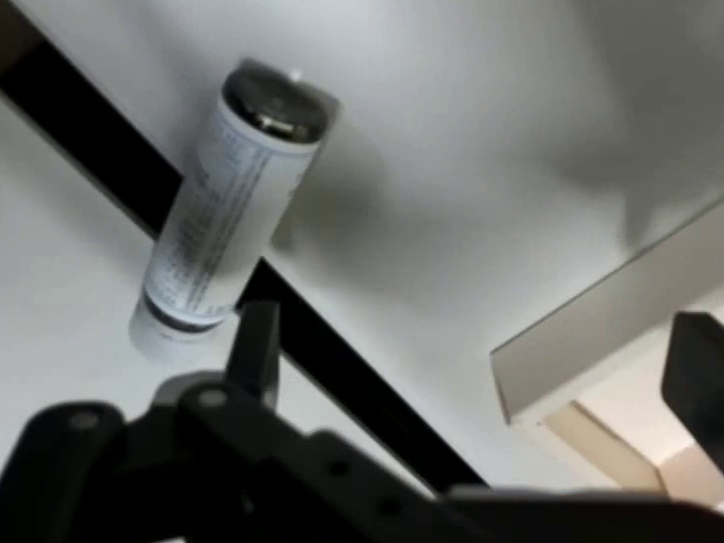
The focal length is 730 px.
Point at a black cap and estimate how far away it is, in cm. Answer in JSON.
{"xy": [275, 105], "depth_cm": 15.6}
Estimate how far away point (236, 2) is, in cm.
15.3
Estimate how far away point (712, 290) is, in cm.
17.6
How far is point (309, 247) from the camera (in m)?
0.194
